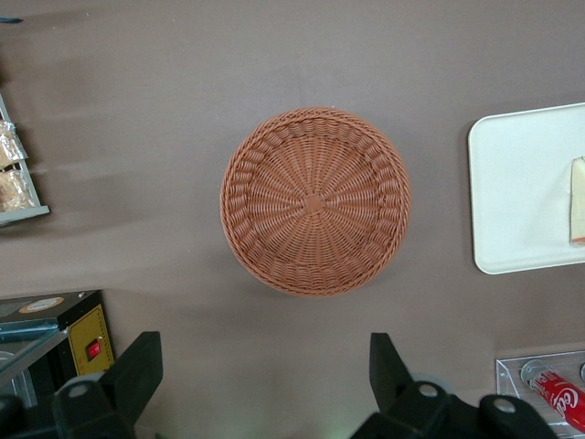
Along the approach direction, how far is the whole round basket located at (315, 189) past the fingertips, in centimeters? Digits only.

42.7

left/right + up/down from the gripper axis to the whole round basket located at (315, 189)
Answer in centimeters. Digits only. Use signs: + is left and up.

(-4.8, 3.8)

